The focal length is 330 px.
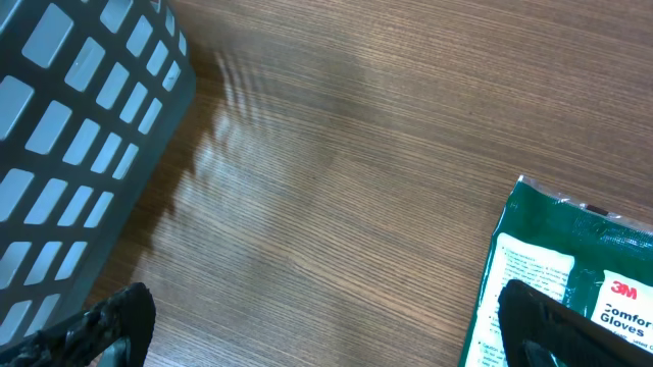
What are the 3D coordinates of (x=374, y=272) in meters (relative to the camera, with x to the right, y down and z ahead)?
(0.036, 0.067, 0.252)

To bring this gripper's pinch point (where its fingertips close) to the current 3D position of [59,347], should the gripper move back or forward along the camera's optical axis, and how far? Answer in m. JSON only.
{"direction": "back", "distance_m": 0.031}

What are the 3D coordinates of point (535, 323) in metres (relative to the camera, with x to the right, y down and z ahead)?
(0.049, 0.033, 0.077)

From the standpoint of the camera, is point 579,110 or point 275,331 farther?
point 579,110

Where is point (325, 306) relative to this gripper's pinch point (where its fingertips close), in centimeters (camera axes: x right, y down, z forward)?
(-0.1, 5.8, 15.4)

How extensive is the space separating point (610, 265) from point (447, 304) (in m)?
0.114

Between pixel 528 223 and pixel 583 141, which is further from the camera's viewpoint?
pixel 583 141

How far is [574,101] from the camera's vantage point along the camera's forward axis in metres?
0.272

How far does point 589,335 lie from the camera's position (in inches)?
2.64

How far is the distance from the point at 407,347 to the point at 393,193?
0.114 metres

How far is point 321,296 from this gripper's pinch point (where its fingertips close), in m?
0.164

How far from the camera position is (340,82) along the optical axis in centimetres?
29.2

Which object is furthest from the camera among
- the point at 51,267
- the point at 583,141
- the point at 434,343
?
the point at 583,141

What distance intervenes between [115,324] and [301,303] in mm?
186

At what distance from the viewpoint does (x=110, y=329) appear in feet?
0.244

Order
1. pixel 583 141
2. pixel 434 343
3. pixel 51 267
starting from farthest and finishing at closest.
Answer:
1. pixel 583 141
2. pixel 434 343
3. pixel 51 267

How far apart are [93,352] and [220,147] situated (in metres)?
0.232

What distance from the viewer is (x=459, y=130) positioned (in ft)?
0.897

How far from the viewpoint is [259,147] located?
0.931 feet

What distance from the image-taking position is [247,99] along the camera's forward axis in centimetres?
29.6

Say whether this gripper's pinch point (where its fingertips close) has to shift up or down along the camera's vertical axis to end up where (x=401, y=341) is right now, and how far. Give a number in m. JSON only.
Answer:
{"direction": "down", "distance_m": 0.080}

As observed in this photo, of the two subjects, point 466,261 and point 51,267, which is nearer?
point 51,267

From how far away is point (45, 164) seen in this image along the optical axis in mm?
170

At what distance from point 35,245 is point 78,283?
72 mm

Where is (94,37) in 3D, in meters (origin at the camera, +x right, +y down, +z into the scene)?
(-0.122, -0.077, 0.170)

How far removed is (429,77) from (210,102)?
19.5 cm

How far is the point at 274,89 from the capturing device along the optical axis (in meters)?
0.296
